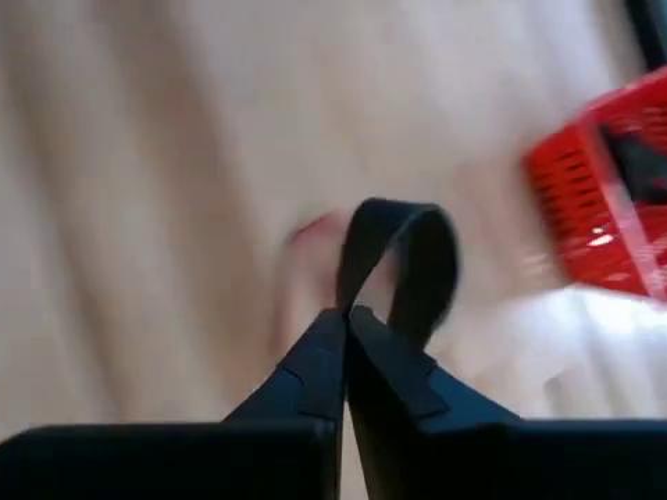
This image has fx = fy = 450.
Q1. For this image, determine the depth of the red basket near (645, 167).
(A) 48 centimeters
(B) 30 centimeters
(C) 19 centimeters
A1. (B)

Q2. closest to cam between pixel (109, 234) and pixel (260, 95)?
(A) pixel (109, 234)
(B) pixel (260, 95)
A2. (A)

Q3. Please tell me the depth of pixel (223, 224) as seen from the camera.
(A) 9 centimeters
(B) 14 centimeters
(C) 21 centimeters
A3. (C)

